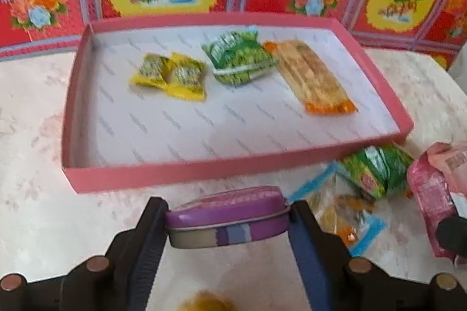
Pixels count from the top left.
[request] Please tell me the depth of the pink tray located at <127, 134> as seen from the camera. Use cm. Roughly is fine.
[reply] 23 cm
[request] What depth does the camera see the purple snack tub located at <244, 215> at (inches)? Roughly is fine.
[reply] 4 in
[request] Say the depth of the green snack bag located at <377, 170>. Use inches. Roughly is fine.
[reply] 8 in
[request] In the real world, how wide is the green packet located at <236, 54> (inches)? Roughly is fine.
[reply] 2 in
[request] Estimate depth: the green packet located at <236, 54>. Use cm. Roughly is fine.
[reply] 26 cm
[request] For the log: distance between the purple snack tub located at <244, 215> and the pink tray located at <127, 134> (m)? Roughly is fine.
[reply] 0.15 m
